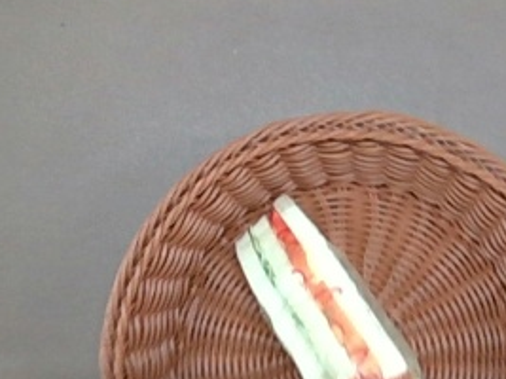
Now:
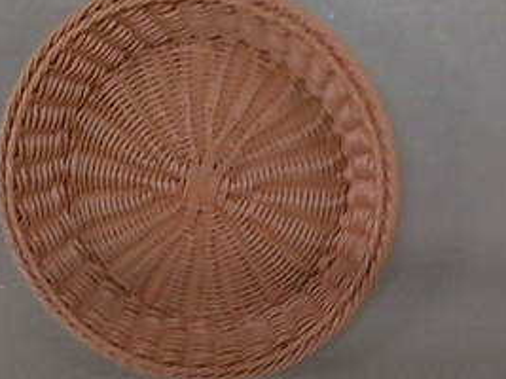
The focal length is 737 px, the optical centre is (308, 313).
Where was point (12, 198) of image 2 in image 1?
[120, 351]
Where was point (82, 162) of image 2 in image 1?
[201, 314]
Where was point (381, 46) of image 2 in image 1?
out of view
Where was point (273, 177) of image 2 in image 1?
[432, 350]
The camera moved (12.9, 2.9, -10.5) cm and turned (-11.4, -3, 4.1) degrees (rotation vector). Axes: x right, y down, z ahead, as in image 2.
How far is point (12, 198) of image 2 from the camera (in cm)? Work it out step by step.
Match in image 1: (120, 351)
Lens distortion: small
Without the rotation = (120, 351) rotated by (11.4, 3, -4.1) degrees = (157, 216)
Shift in x = 157 - 12 = 145 px
Pixels from centre = 157 - 308 = -151 px
Depth = (focal length * move right - pixels from centre * move ahead) / shift = (737 * 12.9 - (-151) * (-10.5)) / 145 = (9507.3 - 1585.5) / 145 = 7921.8 / 145 = 54.6 cm
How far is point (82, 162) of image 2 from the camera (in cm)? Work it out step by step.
Match in image 1: (201, 314)
Lens distortion: small
Without the rotation = (201, 314) rotated by (11.4, 3, -4.1) degrees = (234, 172)
Shift in x = 234 - 82 = 152 px
Pixels from centre = 234 - 308 = -74 px
Depth = (focal length * move right - pixels from centre * move ahead) / shift = (737 * 12.9 - (-74) * (-10.5)) / 152 = (9507.3 - 777) / 152 = 8730.3 / 152 = 57.4 cm
